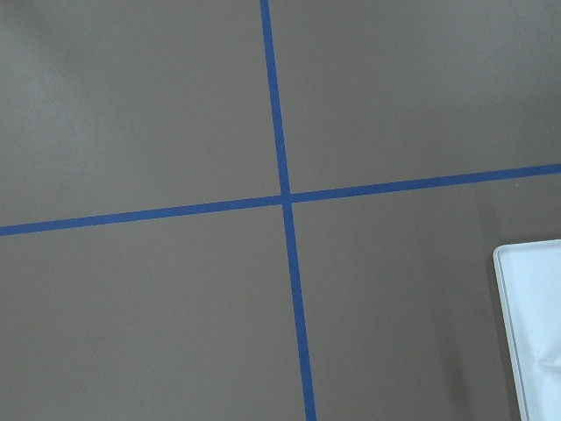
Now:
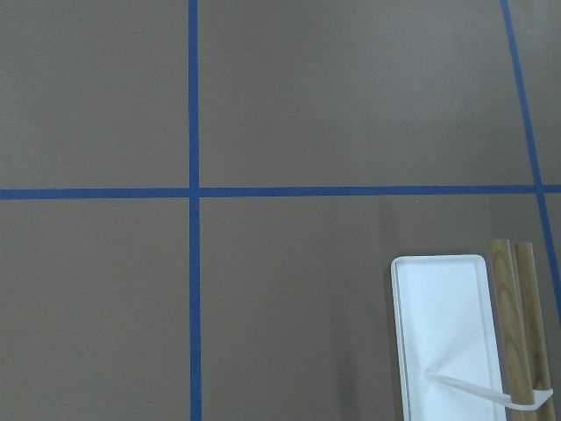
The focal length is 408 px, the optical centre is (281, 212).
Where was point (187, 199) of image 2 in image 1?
[280, 206]
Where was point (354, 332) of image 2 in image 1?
[459, 325]
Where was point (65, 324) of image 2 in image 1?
[184, 330]
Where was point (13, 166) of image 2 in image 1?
[124, 191]
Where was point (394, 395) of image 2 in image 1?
[507, 386]
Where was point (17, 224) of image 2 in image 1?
[134, 243]
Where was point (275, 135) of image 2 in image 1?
[359, 133]
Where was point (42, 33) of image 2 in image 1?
[132, 64]
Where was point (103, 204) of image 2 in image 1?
[205, 218]
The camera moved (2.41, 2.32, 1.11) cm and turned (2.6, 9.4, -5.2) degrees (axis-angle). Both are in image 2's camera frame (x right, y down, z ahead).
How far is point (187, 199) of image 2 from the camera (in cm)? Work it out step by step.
Same point in image 1: (280, 206)
Lens distortion: small
Corrected for the turn = (280, 206) rotated by (-2.6, -9.4, 5.2) degrees = (212, 221)
Disparity in x = 212 - 187 = 25 px
Pixels from centre = 212 - 281 = -69 px
Depth = (focal length * move right - pixels from centre * move ahead) / disparity = (408 * 2.41 - (-69) * 1.11) / 25 = (983.28 - (-76.59)) / 25 = 1059.87 / 25 = 42.4 cm
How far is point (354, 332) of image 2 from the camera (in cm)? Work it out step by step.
Same point in image 1: (459, 325)
Lens distortion: small
Corrected for the turn = (459, 325) rotated by (-2.6, -9.4, 5.2) degrees = (375, 351)
Disparity in x = 375 - 354 = 21 px
Pixels from centre = 375 - 281 = 94 px
Depth = (focal length * move right - pixels from centre * move ahead) / disparity = (408 * 2.41 - 94 * 1.11) / 21 = (983.28 - 104.34) / 21 = 878.94 / 21 = 41.9 cm
